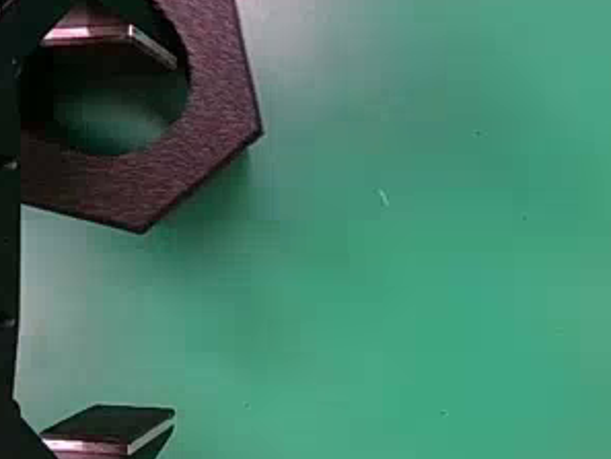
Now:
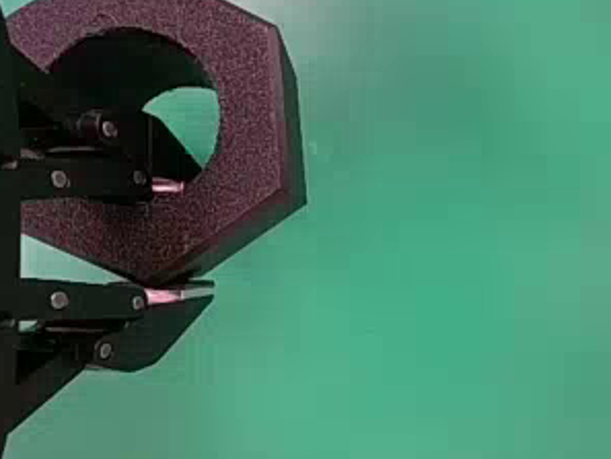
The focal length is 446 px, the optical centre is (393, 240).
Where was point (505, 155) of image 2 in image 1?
[600, 194]
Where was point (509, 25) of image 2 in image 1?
[601, 41]
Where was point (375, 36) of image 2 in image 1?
[450, 56]
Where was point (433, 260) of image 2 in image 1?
[519, 325]
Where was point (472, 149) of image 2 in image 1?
[562, 188]
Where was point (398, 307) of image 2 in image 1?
[479, 386]
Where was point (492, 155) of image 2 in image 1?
[586, 195]
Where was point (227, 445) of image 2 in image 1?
out of view
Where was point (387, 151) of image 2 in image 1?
[466, 194]
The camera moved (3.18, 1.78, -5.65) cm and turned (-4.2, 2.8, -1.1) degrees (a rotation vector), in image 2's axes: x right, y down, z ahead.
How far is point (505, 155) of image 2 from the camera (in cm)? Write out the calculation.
Same point in image 1: (600, 194)
Lens distortion: small
With the camera's turn undone = (600, 194) rotated by (4.2, -2.8, 1.1) degrees = (577, 166)
Disparity in x = 577 − 505 = 72 px
Pixels from centre = 577 − 393 = 184 px
Depth = (focal length × move right − pixels from centre × move ahead) ÷ disparity = (446 × 3.18 − 184 × (-5.65)) ÷ 72 = (1418.28 − (-1039.6)) ÷ 72 = 2457.88 ÷ 72 = 34.1 cm
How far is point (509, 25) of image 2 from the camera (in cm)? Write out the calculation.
Same point in image 1: (601, 41)
Lens distortion: small
With the camera's turn undone = (601, 41) rotated by (4.2, -2.8, 1.1) degrees = (586, 9)
Disparity in x = 586 − 509 = 77 px
Pixels from centre = 586 − 393 = 193 px
Depth = (focal length × move right − pixels from centre × move ahead) ÷ disparity = (446 × 3.18 − 193 × (-5.65)) ÷ 77 = (1418.28 − (-1090.45)) ÷ 77 = 2508.73 ÷ 77 = 32.6 cm
